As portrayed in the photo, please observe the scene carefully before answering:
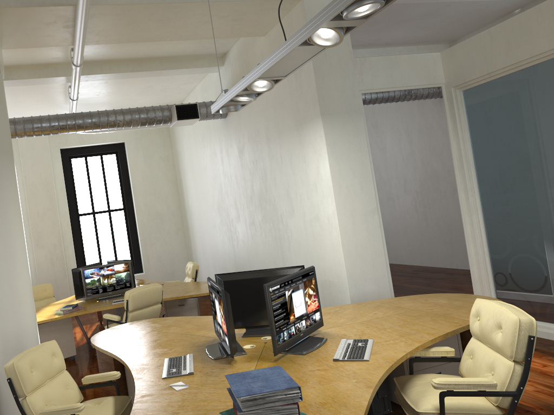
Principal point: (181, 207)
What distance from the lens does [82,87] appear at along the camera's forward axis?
861cm

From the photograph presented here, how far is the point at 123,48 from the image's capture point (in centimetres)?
703

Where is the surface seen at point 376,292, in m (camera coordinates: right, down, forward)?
(2.25, 0.97, 5.52)

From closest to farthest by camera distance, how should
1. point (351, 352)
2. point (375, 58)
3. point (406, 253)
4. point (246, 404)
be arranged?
point (246, 404)
point (351, 352)
point (375, 58)
point (406, 253)

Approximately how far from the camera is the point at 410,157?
421 inches

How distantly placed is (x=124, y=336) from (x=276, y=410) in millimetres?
2813

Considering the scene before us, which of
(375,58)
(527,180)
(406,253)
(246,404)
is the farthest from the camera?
(406,253)

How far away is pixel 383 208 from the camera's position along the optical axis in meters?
11.8

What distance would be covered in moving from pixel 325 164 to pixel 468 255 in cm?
219

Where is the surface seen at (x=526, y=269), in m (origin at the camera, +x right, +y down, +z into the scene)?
(3.83, 0.69, 5.32)

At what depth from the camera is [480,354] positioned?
3.07 meters

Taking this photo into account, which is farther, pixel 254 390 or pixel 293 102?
pixel 293 102

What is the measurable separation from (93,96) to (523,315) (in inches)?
314

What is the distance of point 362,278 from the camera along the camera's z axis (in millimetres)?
5485

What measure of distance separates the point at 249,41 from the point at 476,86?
302 centimetres

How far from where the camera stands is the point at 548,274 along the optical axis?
5.08 metres

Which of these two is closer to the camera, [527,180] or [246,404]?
[246,404]

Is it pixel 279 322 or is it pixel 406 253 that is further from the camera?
pixel 406 253

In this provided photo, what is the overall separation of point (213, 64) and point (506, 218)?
4804 millimetres

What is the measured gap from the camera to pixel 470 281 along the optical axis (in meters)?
8.44

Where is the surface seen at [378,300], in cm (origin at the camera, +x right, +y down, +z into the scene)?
(198, 93, 479)

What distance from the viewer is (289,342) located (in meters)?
3.51

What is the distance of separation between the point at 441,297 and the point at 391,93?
561 cm
